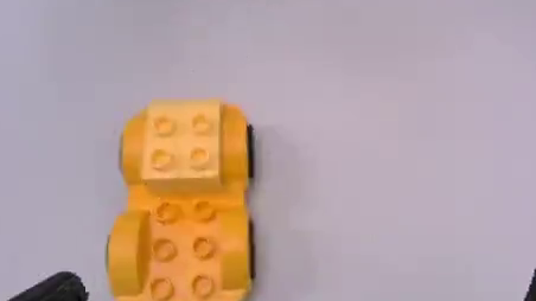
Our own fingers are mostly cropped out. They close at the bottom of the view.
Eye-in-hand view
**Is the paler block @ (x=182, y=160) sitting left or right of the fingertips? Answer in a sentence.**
In the photo, the paler block @ (x=182, y=160) is found to the left of the gripper.

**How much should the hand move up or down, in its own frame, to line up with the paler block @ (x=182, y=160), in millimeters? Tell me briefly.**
Shift 25 mm down.

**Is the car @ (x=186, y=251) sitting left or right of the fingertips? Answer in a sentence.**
In the photo, the car @ (x=186, y=251) is found to the left of the gripper.

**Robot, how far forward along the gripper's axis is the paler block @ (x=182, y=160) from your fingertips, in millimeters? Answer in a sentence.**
Moving straight along its axis, the tool tip reaches the level of the paler block @ (x=182, y=160) after 98 mm.

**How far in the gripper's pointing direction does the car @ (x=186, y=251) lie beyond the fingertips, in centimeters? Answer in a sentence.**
Along the gripper's pointing direction, the car @ (x=186, y=251) lies ahead of the fingertips by 8.1 cm.

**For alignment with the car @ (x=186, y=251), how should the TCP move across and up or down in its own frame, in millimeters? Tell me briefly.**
Move the gripper 50 mm left and 59 mm down.

